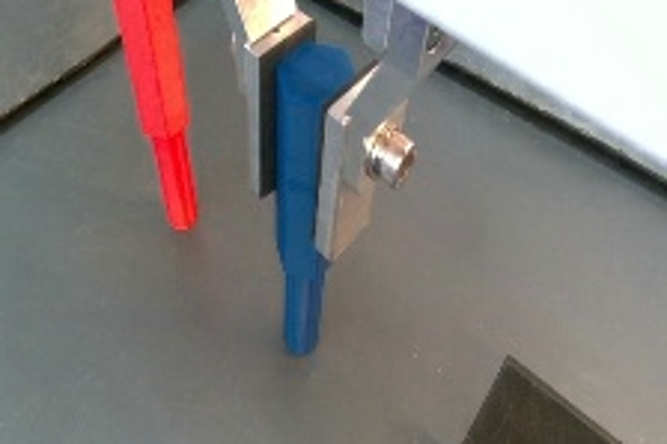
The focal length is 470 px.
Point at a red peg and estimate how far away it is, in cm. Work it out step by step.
Location: (153, 78)
Edge pixels: (131, 84), (184, 73)
Span in pixels = sqrt((184 - 131)**2 + (84 - 73)**2) = 54 px
Real span ~ 2.1 cm
Distance from the camera = focal length * real span / span in pixels = 470 * 2.1 / 54 = 18.3 cm
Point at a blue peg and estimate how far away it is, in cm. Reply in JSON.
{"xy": [302, 192], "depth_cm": 14.1}
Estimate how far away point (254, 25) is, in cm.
13.0
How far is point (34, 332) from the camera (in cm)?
20.7
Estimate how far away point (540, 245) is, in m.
0.225
